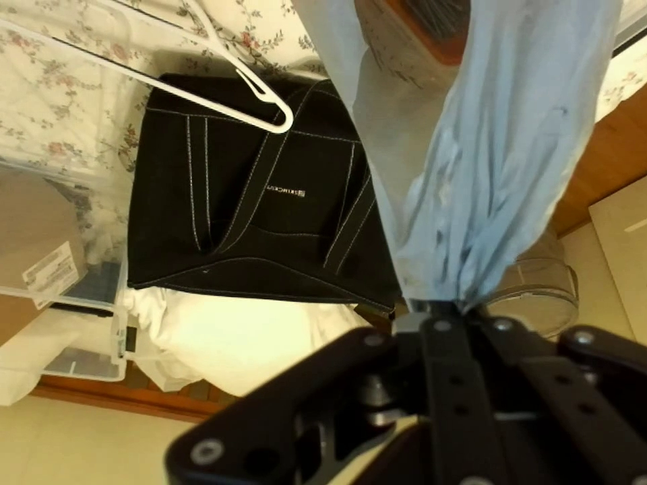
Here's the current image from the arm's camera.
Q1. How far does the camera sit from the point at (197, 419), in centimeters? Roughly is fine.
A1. 167cm

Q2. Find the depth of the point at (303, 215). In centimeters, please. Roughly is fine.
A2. 80cm

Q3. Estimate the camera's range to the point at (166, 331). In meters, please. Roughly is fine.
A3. 1.02m

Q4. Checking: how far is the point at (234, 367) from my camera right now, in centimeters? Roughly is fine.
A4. 110cm

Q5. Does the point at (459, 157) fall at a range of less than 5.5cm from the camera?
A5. nope

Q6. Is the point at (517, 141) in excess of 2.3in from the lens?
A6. yep

